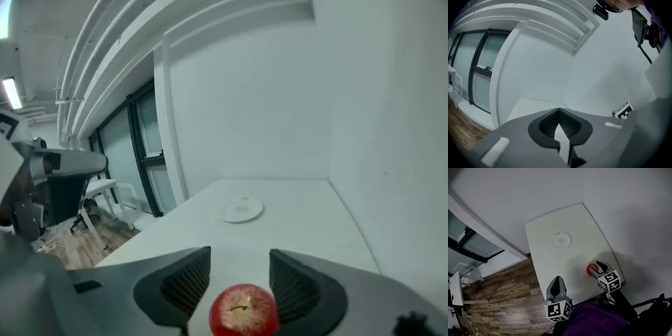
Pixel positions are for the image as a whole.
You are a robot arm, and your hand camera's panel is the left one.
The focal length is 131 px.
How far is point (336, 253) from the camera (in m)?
0.216
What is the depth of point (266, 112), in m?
0.588
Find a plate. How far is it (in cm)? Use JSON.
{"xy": [243, 212], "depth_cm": 41.1}
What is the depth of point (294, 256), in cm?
8.9
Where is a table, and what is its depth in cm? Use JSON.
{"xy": [326, 214], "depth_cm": 34.5}
